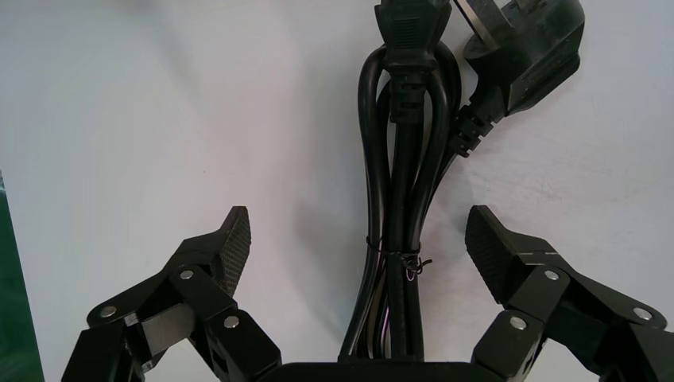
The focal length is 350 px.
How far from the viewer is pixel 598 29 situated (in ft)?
0.415

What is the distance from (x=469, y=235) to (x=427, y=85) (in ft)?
0.227

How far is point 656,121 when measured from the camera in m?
0.128

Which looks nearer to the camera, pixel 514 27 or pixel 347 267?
pixel 514 27

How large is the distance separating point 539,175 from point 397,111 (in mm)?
69

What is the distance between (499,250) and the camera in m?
0.126

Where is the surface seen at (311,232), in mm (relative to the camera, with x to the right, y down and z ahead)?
(-15, 20, 189)

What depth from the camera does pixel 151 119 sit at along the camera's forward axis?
0.203m

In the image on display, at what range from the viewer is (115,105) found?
0.684 ft

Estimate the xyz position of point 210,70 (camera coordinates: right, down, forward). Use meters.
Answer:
(-0.068, -0.066, 0.183)

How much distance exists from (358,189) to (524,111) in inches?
3.14

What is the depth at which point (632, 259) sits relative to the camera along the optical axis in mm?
141

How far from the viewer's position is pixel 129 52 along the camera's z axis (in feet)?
0.640

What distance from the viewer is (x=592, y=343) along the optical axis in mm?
97

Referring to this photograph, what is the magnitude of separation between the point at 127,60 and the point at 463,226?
20.4 centimetres

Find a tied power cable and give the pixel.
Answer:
[402,200]

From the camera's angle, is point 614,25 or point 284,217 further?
point 284,217
